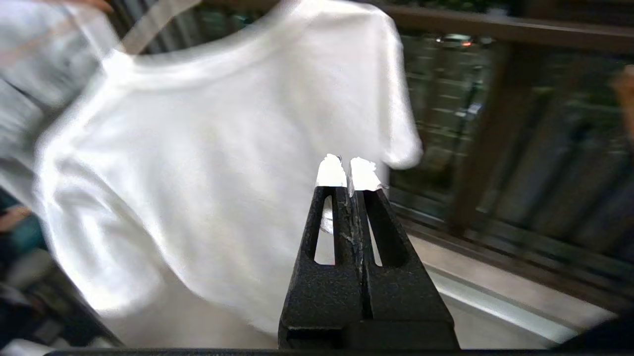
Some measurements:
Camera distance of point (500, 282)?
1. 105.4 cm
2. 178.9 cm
1
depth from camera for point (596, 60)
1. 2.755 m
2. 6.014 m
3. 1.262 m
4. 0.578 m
4
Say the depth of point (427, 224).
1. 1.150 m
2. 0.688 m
1
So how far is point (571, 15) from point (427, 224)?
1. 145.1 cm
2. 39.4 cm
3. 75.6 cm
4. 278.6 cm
3
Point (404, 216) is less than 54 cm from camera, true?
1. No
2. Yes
1
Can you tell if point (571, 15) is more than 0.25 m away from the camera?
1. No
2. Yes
2
